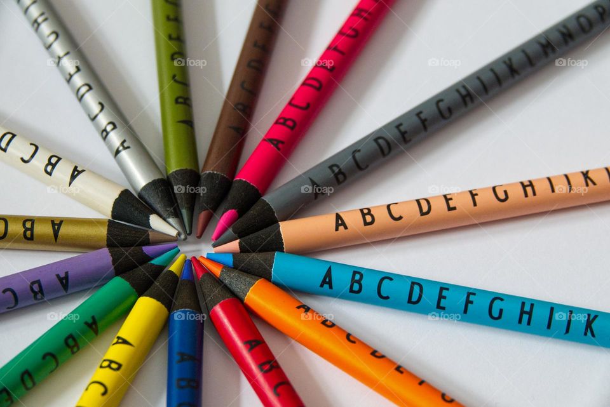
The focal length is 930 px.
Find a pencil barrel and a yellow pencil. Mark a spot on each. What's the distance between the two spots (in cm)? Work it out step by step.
Pencil barrel: at (185, 357), depth ≈ 19.3 cm
Yellow pencil: at (132, 342), depth ≈ 19.3 cm
Difference across the image ≈ 1.1 cm
Depth difference = 19.3 − 19.3 = 0.0 cm
Distance = √(difference across the image² + depth difference²) = √(1.1² + 0.0²) = 1.1 cm
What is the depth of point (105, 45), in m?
0.245
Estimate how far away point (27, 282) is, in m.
0.201
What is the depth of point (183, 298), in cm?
20.3
